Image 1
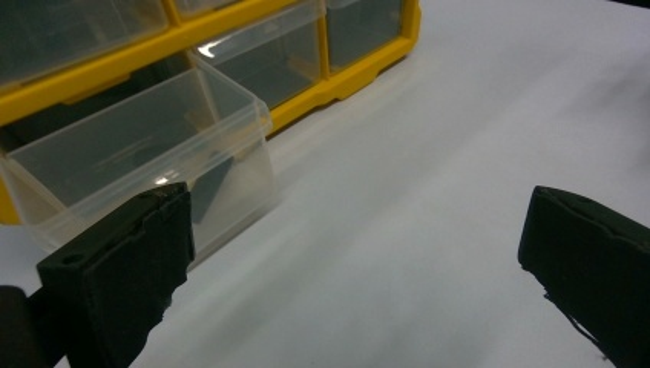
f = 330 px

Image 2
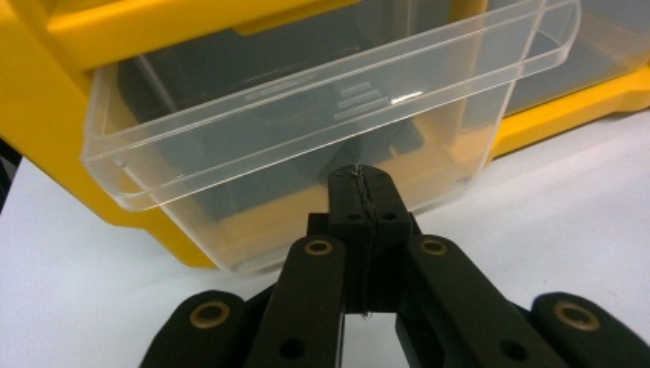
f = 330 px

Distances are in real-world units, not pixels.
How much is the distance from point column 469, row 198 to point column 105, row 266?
18.8 centimetres
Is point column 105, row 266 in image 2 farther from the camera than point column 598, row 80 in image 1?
no
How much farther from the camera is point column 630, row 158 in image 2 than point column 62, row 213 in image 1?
3.3 centimetres
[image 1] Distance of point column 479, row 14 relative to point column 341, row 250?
41.6 centimetres
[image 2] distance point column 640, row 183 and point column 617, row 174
0.9 centimetres
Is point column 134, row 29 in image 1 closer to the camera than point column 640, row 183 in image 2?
no
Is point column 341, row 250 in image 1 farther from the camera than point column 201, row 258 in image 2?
yes
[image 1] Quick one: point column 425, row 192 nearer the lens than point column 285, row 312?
no
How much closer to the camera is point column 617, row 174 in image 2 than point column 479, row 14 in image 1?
29.5 centimetres
